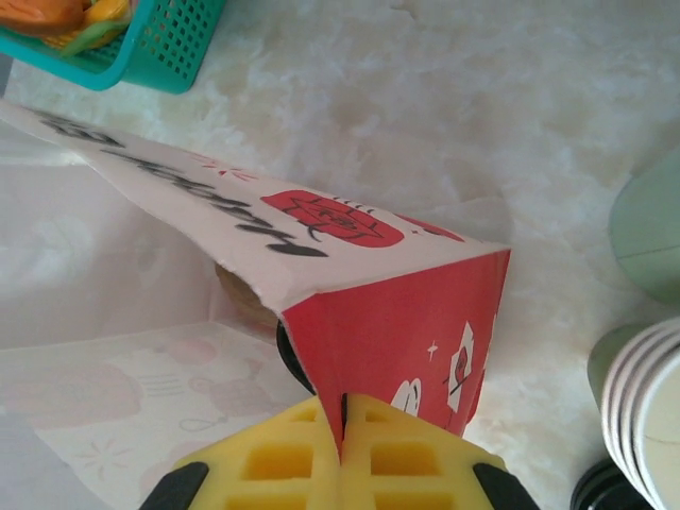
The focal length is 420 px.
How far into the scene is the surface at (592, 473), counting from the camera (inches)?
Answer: About 10.6 inches
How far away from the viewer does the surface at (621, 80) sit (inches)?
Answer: About 11.6 inches
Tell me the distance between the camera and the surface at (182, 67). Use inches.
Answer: About 15.8 inches
